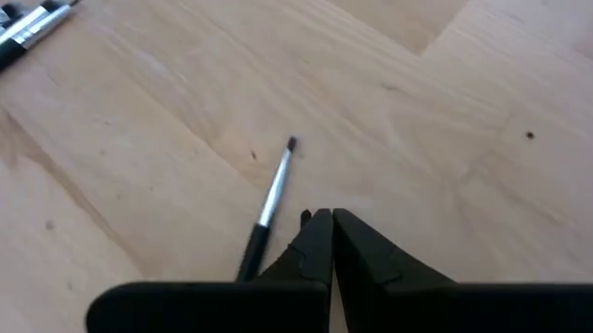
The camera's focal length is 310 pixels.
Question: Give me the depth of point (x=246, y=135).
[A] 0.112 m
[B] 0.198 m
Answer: [A]

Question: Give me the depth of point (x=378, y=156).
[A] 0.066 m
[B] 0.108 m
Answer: [B]

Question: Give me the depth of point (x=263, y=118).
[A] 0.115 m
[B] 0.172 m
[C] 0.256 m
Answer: [A]

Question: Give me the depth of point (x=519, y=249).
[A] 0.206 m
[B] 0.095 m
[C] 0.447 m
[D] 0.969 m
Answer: [B]

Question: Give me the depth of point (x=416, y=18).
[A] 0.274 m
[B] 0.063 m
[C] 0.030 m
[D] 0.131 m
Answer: [D]

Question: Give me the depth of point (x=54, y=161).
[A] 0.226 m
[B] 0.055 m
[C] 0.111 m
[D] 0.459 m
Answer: [C]

